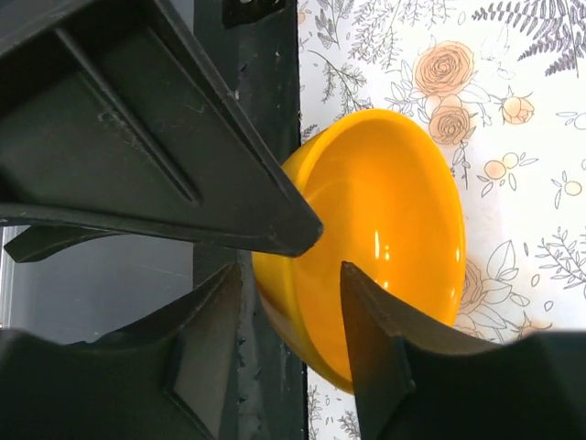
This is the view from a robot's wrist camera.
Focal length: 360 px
the spot at pixel column 191, row 323 compared to the spot at pixel column 202, row 290, nearer	the spot at pixel column 191, row 323
camera proximity the spot at pixel column 541, row 219 vs the spot at pixel column 82, row 107	the spot at pixel column 82, row 107
lens-to-spot at pixel column 61, row 37 distance	3.1 inches
the spot at pixel column 33, row 56 distance from lens	3.0 inches
